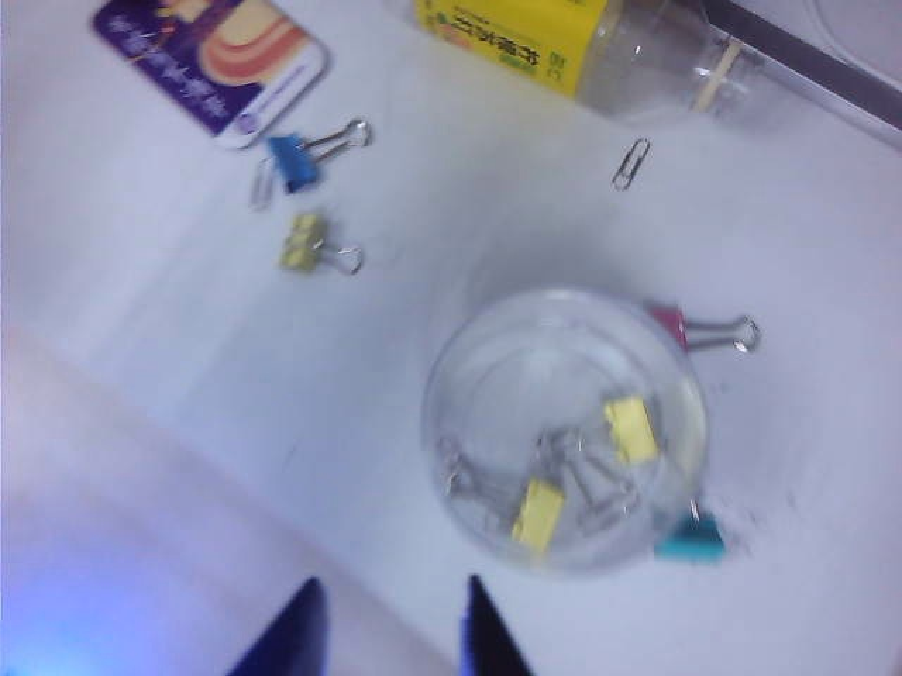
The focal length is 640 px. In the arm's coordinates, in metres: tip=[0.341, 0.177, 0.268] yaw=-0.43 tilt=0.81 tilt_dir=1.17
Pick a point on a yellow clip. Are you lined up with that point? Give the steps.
Yellow clip: pixel (543, 500)
Going straight down, the gripper lands at: (455, 531)
Offset right in the picture: about 0.038 m
Offset up in the picture: about 0.013 m
Picture right, in the arm's axes = (cos(yaw), sin(yaw)) = (cos(-0.43), sin(-0.43)) = (0.909, -0.417)
Picture up, in the arm's axes = (-sin(yaw), cos(yaw)) = (0.417, 0.909)
Move = offset right * picture right + offset up * picture up = 0.038 * (0.909, -0.417) + 0.013 * (0.417, 0.909) = (0.040, -0.004) m
Target = tip + move = (0.341, 0.177) + (0.040, -0.004) = (0.381, 0.173) m
Distance to move = sqrt(0.040^2 + (-0.004)^2) = 0.040 m
Lined up (within 0.02 m)? 0.040 >= 0.02, so no
